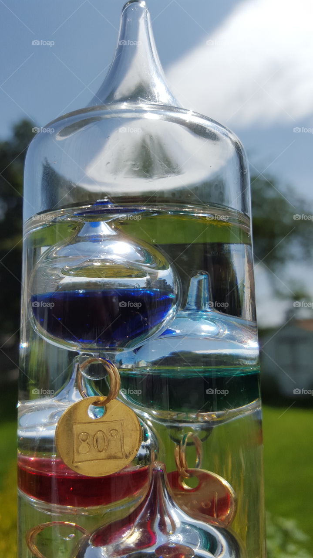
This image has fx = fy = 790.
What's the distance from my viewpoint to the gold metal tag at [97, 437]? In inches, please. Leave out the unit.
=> 5.6
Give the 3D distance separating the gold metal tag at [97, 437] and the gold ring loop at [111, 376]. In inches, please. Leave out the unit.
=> 0.4
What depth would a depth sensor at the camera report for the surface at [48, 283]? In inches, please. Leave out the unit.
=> 5.8
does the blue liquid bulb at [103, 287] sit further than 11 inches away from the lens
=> no
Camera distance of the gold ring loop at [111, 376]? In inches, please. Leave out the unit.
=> 5.7
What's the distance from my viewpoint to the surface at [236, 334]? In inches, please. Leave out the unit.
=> 6.3
